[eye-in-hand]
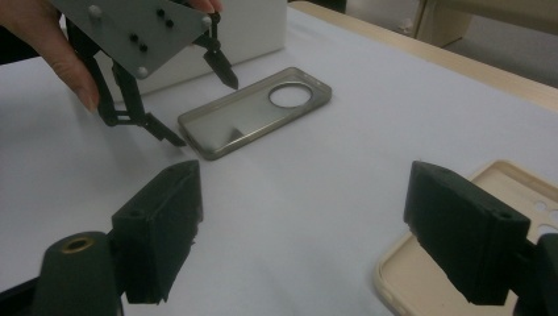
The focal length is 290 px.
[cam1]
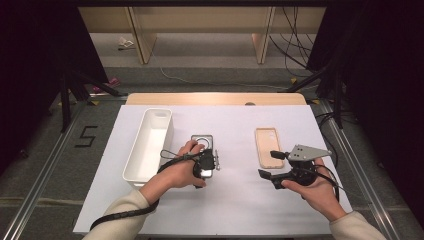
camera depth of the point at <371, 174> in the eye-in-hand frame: 10.0 inches
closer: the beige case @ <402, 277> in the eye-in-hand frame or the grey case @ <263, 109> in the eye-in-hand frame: the beige case
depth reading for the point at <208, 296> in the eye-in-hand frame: 7.3 inches
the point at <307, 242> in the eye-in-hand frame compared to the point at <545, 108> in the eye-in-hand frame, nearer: the point at <307, 242> in the eye-in-hand frame
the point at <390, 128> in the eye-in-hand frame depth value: 11.7 inches
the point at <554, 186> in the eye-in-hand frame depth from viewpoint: 8.8 inches
